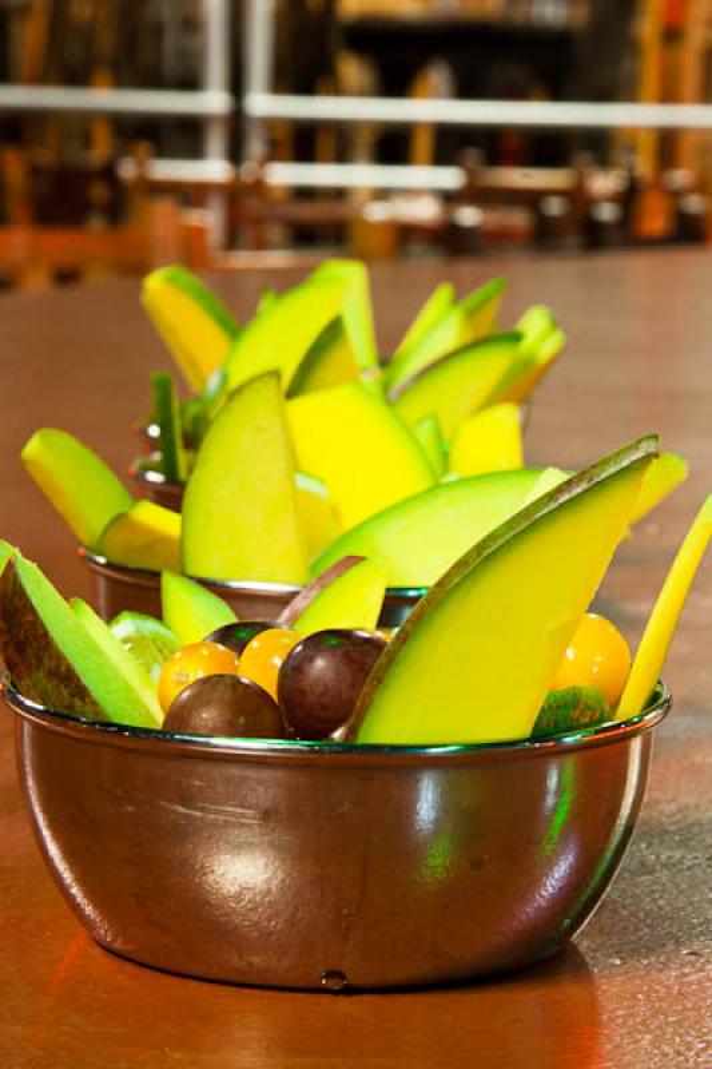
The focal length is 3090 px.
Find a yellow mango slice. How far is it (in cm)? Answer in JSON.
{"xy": [357, 450], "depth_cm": 89.6}
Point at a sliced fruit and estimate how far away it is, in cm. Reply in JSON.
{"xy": [502, 616], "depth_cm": 61.7}
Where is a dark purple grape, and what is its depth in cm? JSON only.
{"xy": [225, 710], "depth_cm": 61.9}
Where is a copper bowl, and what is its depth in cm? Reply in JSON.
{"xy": [234, 592], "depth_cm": 78.3}
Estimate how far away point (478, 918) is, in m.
0.632
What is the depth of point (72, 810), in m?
0.640
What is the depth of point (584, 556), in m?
0.614
